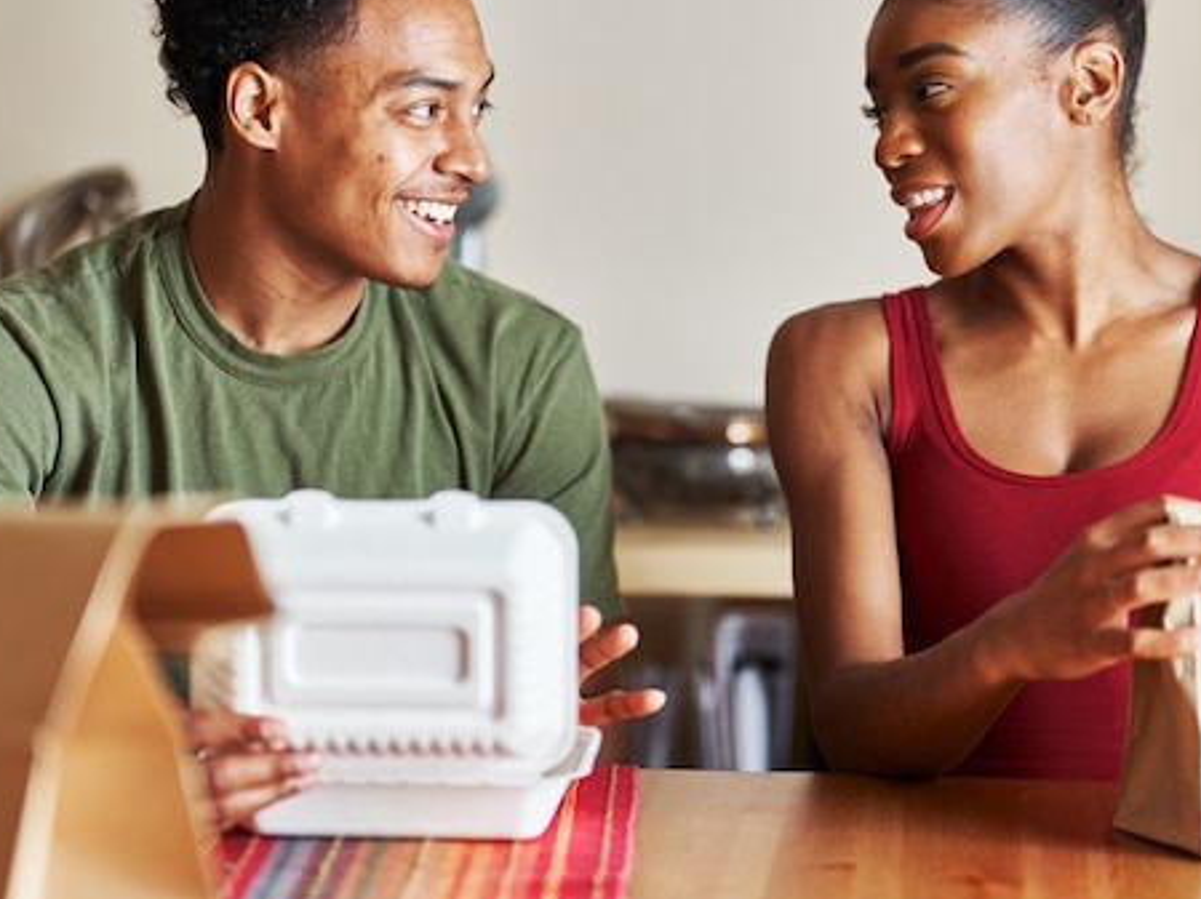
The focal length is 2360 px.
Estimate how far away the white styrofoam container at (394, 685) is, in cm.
122.9
